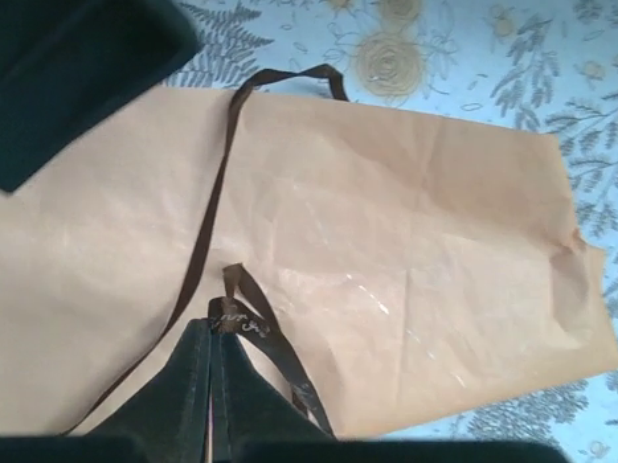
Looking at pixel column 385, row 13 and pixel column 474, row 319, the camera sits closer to pixel column 474, row 319.
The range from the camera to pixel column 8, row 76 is 140 mm.
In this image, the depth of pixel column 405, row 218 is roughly 297 mm.
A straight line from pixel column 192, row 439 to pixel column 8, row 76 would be 115 mm long.
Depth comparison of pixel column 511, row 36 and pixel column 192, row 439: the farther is pixel column 511, row 36.
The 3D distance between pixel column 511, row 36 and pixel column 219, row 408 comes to 361 mm.
